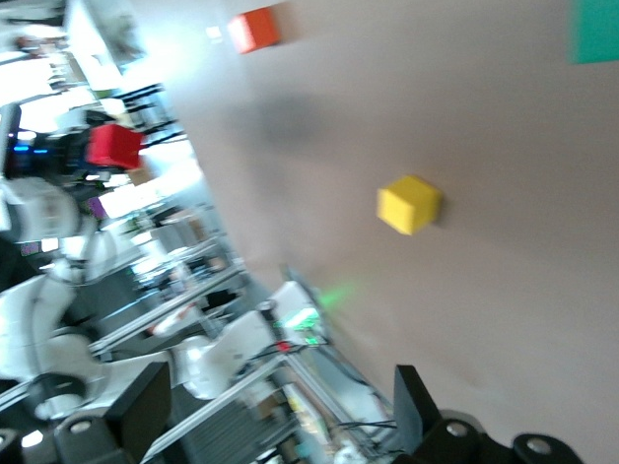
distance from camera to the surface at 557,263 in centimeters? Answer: I'd say 37.3 centimeters.
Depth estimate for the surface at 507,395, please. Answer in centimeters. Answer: It's roughly 54.3 centimeters from the lens.
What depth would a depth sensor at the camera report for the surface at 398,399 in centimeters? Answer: It's about 13.9 centimeters away.
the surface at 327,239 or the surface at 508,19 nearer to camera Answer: The closer one is the surface at 508,19.
